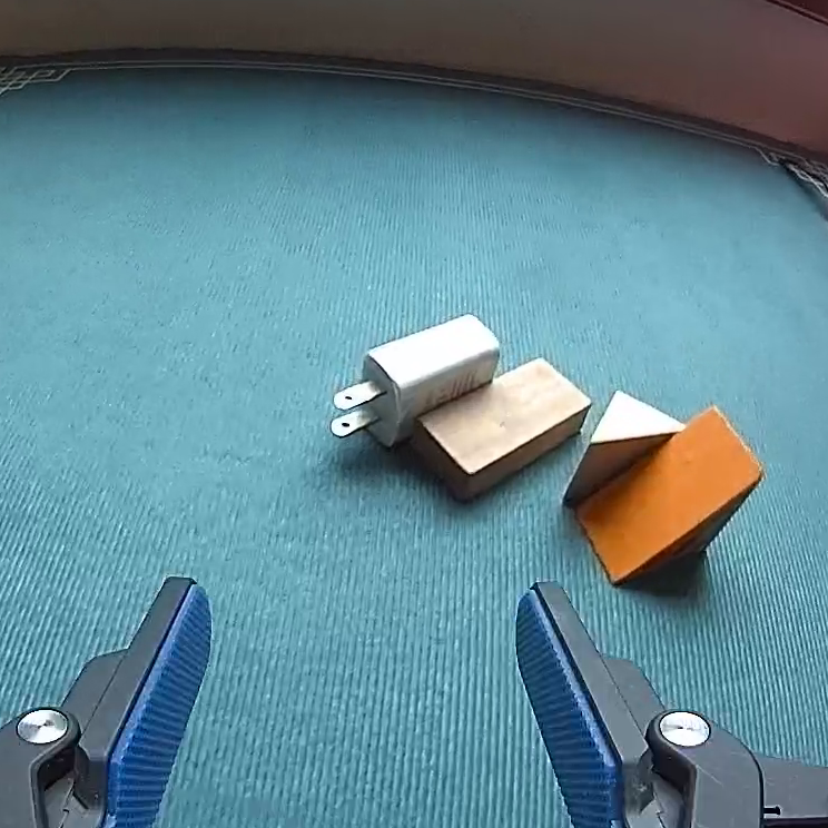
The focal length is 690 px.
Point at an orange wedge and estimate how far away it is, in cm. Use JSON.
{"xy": [668, 493], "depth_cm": 19.7}
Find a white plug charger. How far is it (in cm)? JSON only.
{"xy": [431, 380], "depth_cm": 21.4}
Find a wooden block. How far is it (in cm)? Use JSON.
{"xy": [504, 425], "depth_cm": 22.1}
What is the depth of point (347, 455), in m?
0.225
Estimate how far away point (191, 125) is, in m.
0.383
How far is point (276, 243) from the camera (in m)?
0.304
